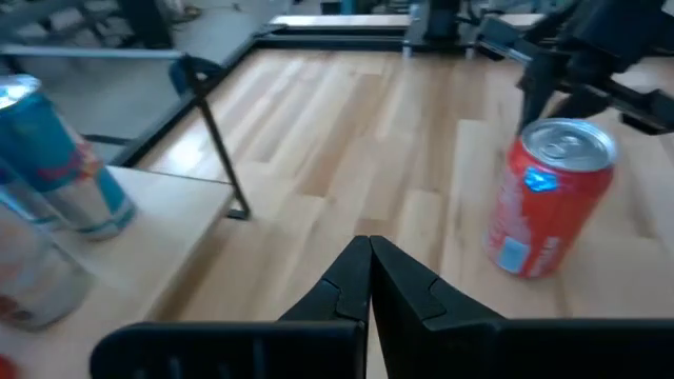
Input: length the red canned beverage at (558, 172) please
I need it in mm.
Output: It's 130mm long.
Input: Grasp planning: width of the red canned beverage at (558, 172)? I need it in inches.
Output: Probably around 2.5in.
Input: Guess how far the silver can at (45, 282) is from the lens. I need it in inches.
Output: 9.4in or so.
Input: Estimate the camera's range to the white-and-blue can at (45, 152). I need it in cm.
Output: About 24.6cm.
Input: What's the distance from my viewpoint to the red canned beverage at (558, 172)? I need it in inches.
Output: 8.3in, roughly.
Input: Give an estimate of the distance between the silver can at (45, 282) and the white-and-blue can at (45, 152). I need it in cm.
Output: About 9.4cm apart.
